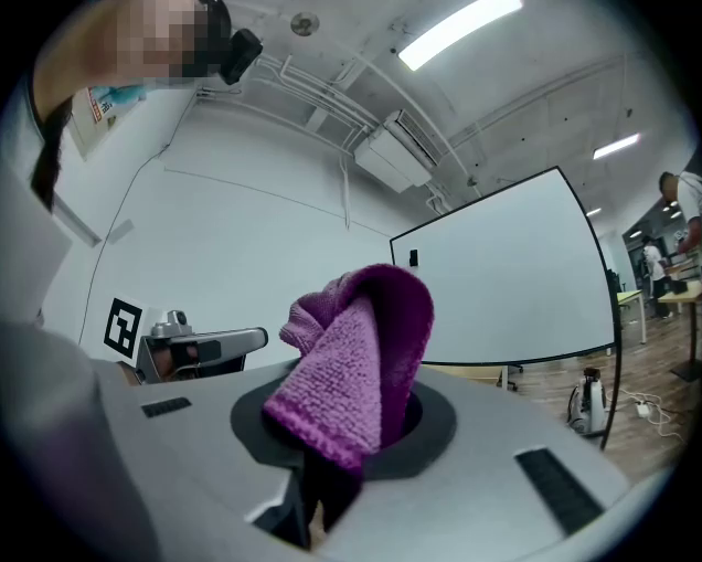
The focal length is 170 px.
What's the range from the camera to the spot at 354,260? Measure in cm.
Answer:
About 159.0 centimetres from the camera.
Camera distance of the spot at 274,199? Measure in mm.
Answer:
1199 millimetres, roughly.
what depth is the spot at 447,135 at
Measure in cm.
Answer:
The depth is 168.9 centimetres.
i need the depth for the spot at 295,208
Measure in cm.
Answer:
It's roughly 130.7 centimetres from the lens.
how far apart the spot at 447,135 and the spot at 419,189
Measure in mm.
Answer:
Just about 1068 millimetres.
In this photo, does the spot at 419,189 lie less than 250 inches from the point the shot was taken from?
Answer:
yes
